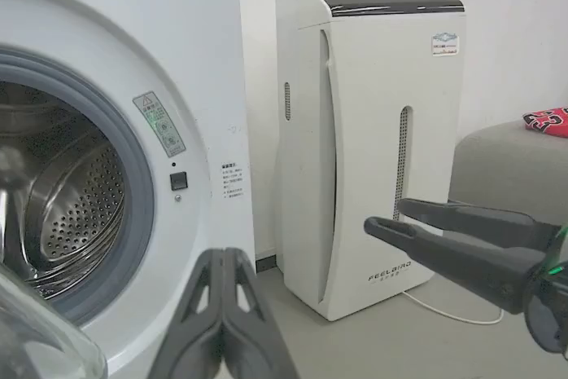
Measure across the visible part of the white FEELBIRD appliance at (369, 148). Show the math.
True size ≈ 41.3 cm
Edges: (278, 148), (454, 148)
Size in the image = 454 − 278 = 176 px
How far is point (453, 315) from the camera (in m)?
0.970
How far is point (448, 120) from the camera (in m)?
0.892
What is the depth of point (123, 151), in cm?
46.0
